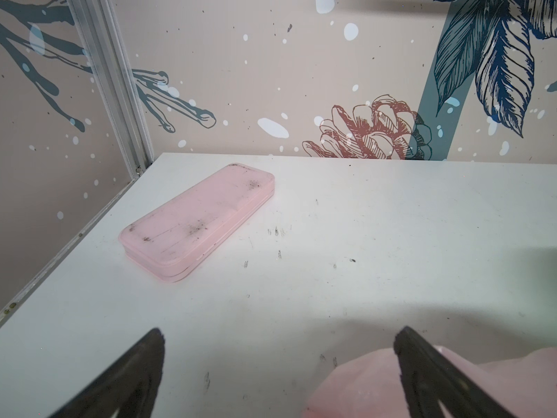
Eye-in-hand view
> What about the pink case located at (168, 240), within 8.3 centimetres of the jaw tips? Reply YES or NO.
NO.
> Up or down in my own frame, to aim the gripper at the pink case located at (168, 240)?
Down.
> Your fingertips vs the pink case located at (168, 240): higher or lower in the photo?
Lower.
